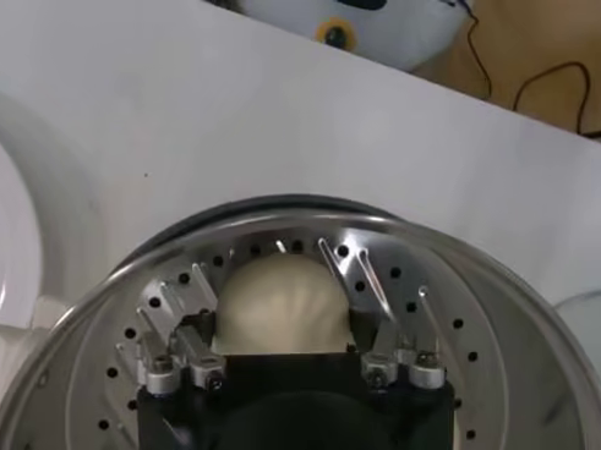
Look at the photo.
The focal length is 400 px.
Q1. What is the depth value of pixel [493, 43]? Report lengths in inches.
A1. 44.2

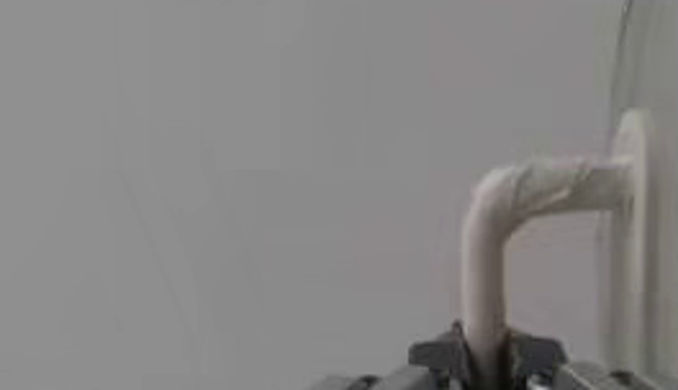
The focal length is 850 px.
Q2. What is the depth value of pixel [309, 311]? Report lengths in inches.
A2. 23.7

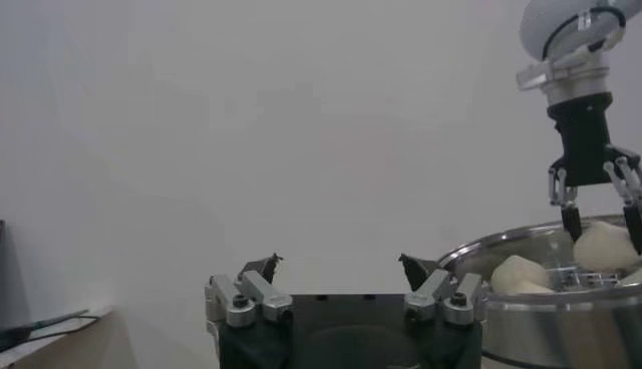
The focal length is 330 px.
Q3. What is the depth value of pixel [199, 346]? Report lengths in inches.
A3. 28.1

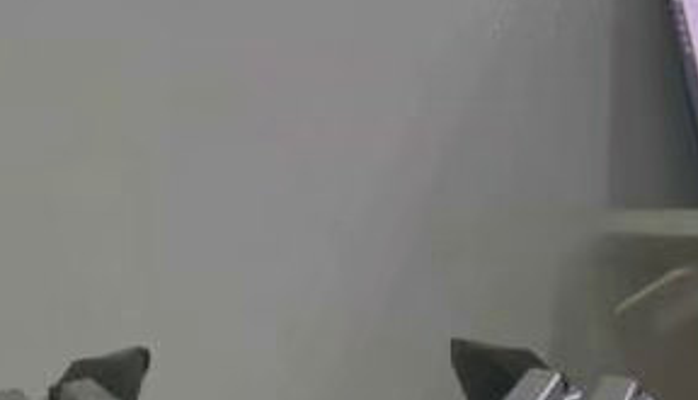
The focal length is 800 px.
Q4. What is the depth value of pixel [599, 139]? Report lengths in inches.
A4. 27.8

